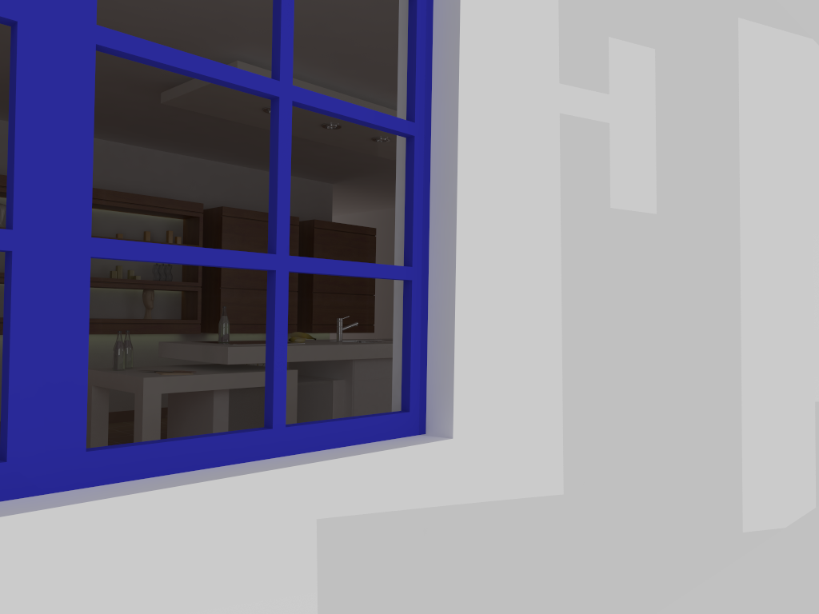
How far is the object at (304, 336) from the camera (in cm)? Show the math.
Edges: (288, 339), (316, 339)
Real size ≈ 19.5 cm
Size in pixels = 316 - 288 = 28 px
Focal length ≈ 710 px
Distance from the camera = focal length · real size / size in pixels = 710 · 19.5 / 28 = 494.5 cm
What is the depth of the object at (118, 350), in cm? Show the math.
Edges: (118, 331), (118, 370)
Real size ≈ 22.5 cm
Size in pixels = 370 - 331 = 39 px
Distance from the camera = focal length · real size / size in pixels = 710 · 22.5 / 39 = 409.6 cm
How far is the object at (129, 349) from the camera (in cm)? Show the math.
Edges: (128, 331), (128, 368)
Real size ≈ 22.7 cm
Size in pixels = 368 - 331 = 37 px
Distance from the camera = focal length · real size / size in pixels = 710 · 22.7 / 37 = 435.6 cm
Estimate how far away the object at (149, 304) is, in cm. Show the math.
Edges: (148, 289), (147, 319)
Real size ≈ 26.6 cm
Size in pixels = √((148 - 147)² + (319 - 289)²) = 30 px
Distance from the camera = focal length · real size / size in pixels = 710 · 26.6 / 30 = 629.5 cm
